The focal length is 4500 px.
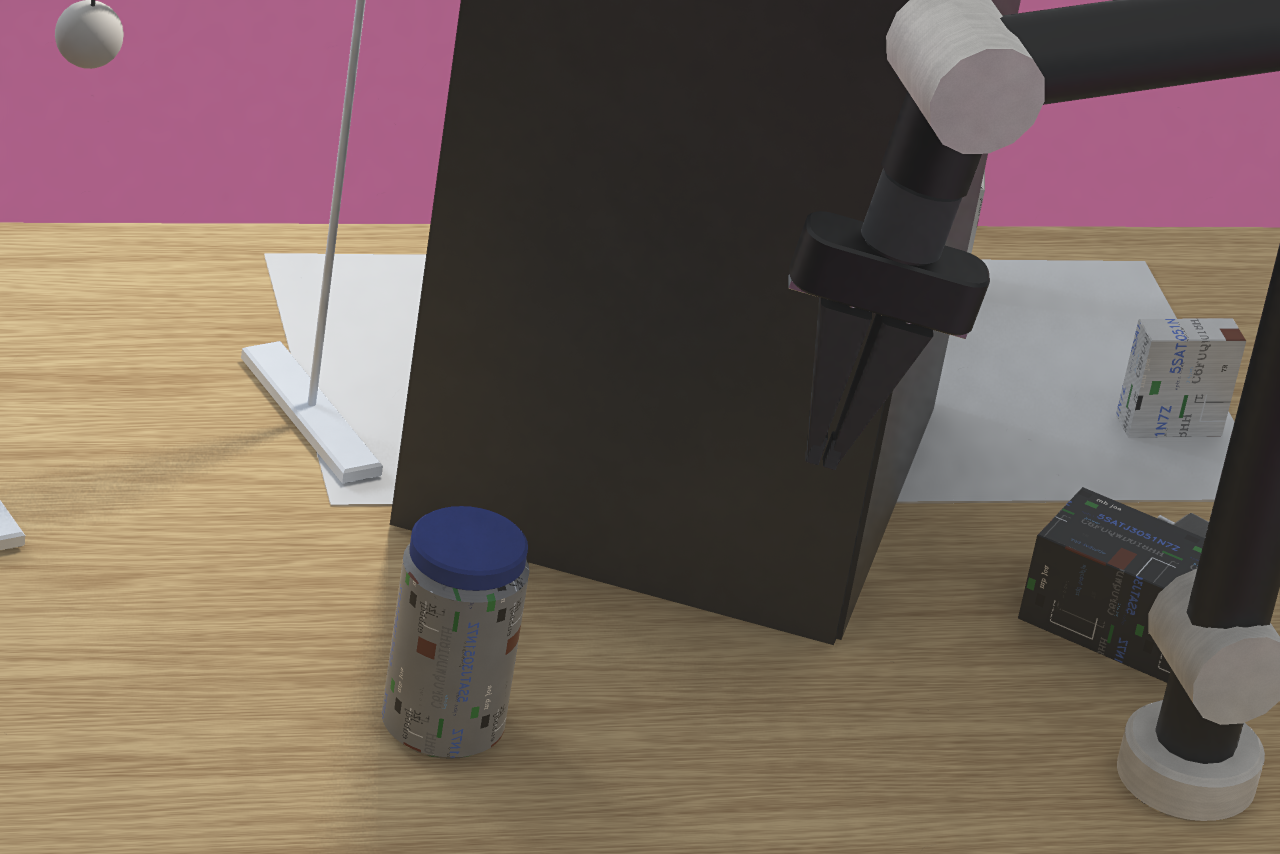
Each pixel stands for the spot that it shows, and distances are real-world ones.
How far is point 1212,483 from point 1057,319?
0.719ft

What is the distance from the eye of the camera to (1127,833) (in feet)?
9.316

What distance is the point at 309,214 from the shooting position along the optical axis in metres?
5.111

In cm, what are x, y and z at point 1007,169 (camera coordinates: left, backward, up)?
(-44.3, -542.7, 31.0)

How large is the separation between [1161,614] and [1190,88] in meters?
2.903

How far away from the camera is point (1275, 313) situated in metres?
2.682

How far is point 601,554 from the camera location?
297.1 centimetres

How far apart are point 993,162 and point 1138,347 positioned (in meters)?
2.252

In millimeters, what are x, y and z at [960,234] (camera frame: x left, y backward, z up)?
(-217, -3053, 131)

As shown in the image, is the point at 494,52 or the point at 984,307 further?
the point at 984,307

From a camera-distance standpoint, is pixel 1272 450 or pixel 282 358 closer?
pixel 1272 450

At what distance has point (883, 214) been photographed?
256.3 centimetres

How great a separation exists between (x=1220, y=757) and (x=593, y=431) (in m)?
0.454

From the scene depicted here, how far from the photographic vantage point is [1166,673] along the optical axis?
2.978 m

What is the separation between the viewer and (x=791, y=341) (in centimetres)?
285.0

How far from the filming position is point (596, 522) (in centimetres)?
295.9

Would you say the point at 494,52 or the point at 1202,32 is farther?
the point at 494,52
